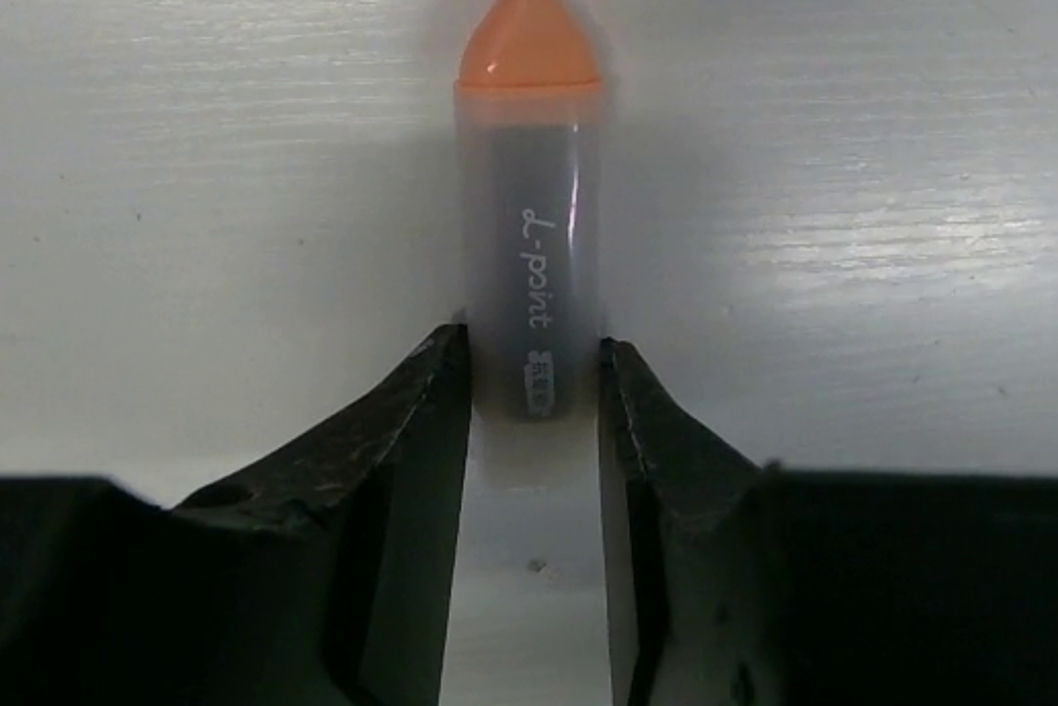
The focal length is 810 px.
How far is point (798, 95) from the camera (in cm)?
13.8
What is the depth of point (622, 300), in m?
0.15
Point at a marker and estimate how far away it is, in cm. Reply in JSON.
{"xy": [527, 85], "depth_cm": 12.5}
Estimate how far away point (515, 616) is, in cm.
17.4
